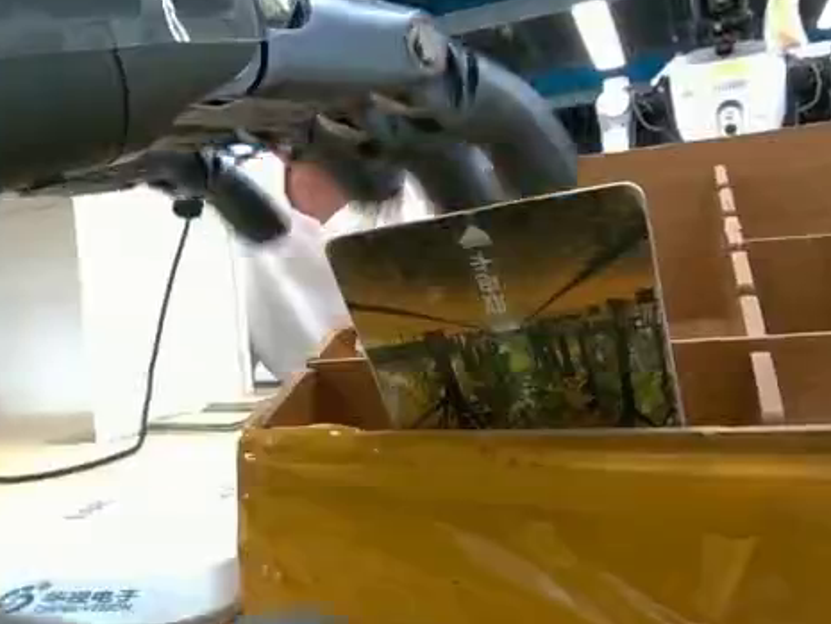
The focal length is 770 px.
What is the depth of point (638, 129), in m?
1.948
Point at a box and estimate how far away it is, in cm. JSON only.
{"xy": [790, 573], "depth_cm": 12.0}
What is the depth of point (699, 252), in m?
0.262
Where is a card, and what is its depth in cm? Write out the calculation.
Pixel: (503, 295)
Opposite edges: (368, 353), (660, 301)
Span in the image = √((660 − 368)² + (353 − 301)²) = 297 px
Physical span ≈ 5.1 cm
Depth = focal length × physical span ÷ span in the image = 770 × 5.1 ÷ 297 = 13.2 cm
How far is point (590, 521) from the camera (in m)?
0.132
